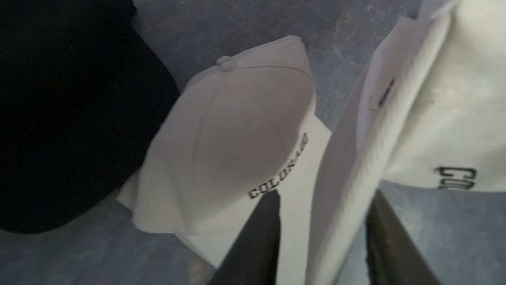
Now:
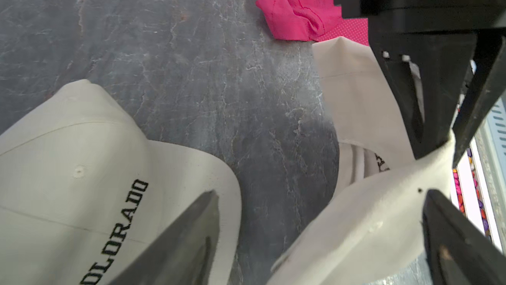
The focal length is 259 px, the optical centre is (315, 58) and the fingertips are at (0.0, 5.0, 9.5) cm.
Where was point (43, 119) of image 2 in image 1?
[279, 54]
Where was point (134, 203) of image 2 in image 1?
[301, 150]
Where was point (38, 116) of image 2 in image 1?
[276, 50]
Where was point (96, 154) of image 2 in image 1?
[303, 100]
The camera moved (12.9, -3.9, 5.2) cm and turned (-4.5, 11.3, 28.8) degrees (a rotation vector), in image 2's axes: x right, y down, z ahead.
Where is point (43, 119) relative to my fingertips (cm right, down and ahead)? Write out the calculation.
In image 1: (279, 54)
Lens distortion: small
Corrected for the turn = (279, 54) rotated by (4.5, -11.3, -28.8) degrees = (224, 66)
Parallax in x = 224 − 43 = 181 px
Pixels from centre = 224 − 315 = -91 px
Depth = (focal length × move right − pixels from centre × move ahead) ÷ parallax = (259 × 12.9 − (-91) × 5.2) ÷ 181 = (3341.1 − (-473.2)) ÷ 181 = 3814.3 ÷ 181 = 21.1 cm
Right of the camera ≈ -22.3 cm
Down from the camera ≈ 4.6 cm
Offset = (right, down, depth) − fingertips = (-22.3, 4.6, 21.1) − (0.0, 5.0, 9.5) = (-22.3, -0.4, 11.6) cm
Would the fingertips close on that exact spot? no
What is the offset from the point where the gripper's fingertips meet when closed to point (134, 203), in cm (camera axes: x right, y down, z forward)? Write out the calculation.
In image 1: (301, 150)
Lens distortion: small
Corrected for the turn = (301, 150) rotated by (4.5, -11.3, -28.8) degrees = (293, 137)
Parallax in x = 293 − 134 = 159 px
Pixels from centre = 293 − 315 = -22 px
Depth = (focal length × move right − pixels from centre × move ahead) ÷ parallax = (259 × 12.9 − (-22) × 5.2) ÷ 159 = (3341.1 − (-114.4)) ÷ 159 = 3455.5 ÷ 159 = 21.7 cm
Right of the camera ≈ -15.2 cm
Down from the camera ≈ 11.4 cm
Offset = (right, down, depth) − fingertips = (-15.2, 11.4, 21.7) − (0.0, 5.0, 9.5) = (-15.2, 6.4, 12.2) cm
Would the fingertips close on that exact spot? no
